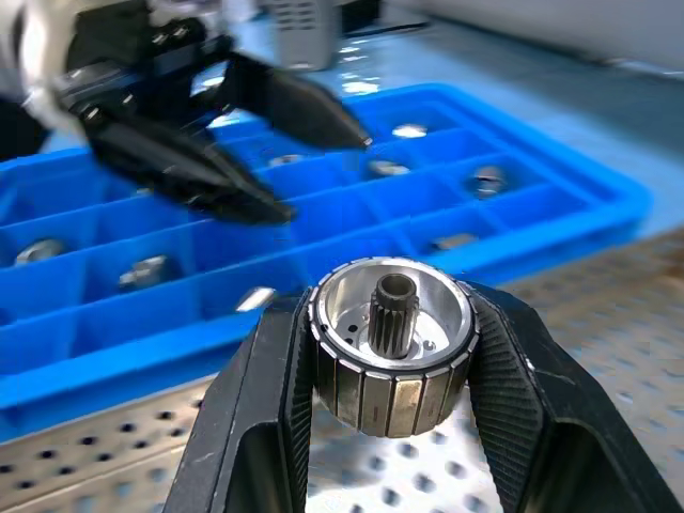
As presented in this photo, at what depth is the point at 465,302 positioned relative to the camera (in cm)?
8.3

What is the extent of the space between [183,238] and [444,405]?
0.657 feet

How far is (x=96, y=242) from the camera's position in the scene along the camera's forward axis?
0.275 meters

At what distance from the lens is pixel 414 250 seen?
0.770ft

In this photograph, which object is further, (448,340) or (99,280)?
(99,280)

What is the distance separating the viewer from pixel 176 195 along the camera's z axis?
13.9 cm

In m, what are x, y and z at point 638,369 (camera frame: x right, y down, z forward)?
(0.144, 0.052, 0.198)

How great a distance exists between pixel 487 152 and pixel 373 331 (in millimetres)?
261

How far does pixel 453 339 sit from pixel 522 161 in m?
0.234

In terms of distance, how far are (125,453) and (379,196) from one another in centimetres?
19.6

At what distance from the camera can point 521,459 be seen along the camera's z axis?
64mm

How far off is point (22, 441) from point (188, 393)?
0.058 m

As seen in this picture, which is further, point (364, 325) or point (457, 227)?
point (457, 227)

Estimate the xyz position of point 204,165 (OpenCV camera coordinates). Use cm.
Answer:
(-4.0, -2.9, 12.9)

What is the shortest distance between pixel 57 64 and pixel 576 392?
0.175 meters

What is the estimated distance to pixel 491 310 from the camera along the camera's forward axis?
0.261 ft

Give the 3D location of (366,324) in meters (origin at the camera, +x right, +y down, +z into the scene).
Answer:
(0.006, 0.013, 0.087)

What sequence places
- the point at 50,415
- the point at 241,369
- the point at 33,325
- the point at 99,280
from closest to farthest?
the point at 241,369
the point at 50,415
the point at 33,325
the point at 99,280

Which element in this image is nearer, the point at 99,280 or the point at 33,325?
the point at 33,325

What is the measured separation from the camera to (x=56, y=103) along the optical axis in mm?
140

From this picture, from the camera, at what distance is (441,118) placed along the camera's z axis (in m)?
0.352

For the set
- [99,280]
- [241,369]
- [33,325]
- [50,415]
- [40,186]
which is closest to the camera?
[241,369]

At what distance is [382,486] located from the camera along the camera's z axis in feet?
0.541
